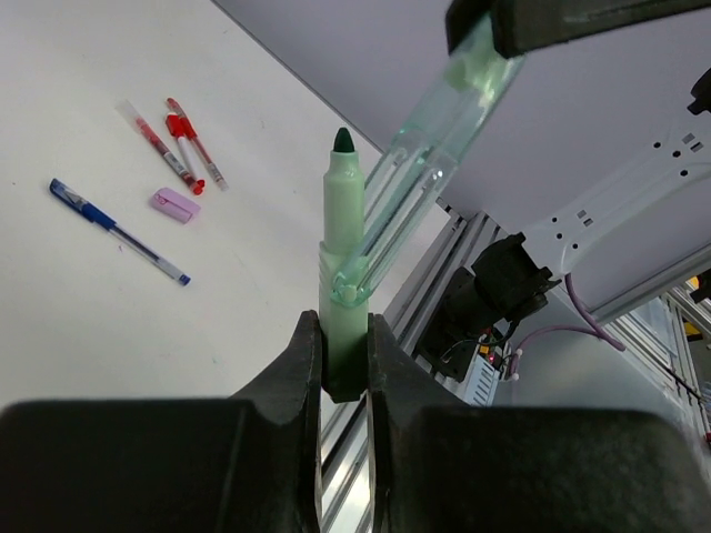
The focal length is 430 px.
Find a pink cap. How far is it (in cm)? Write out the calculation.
Pixel: (167, 200)
Edges: (155, 194), (193, 216)
Size in pixels = √((193 - 155)² + (216 - 194)²) = 44 px
Physical size ≈ 4.2 cm
Distance from the camera = focal length × physical size / size in pixels = 430 × 4.2 / 44 = 41.0 cm
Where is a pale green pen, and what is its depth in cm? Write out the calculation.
Pixel: (344, 324)
Edges: (343, 128), (343, 401)
Size in pixels = 401 - 128 = 273 px
Physical size ≈ 7.4 cm
Distance from the camera = focal length × physical size / size in pixels = 430 × 7.4 / 273 = 11.7 cm
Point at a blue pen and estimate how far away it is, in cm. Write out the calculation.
Pixel: (87, 210)
Edges: (50, 183), (188, 282)
Size in pixels = √((188 - 50)² + (282 - 183)²) = 170 px
Physical size ≈ 14.7 cm
Distance from the camera = focal length × physical size / size in pixels = 430 × 14.7 / 170 = 37.2 cm
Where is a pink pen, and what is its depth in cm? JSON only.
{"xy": [191, 133], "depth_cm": 51.1}
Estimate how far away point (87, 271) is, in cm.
35.8
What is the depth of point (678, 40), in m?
0.580
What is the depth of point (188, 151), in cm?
49.3
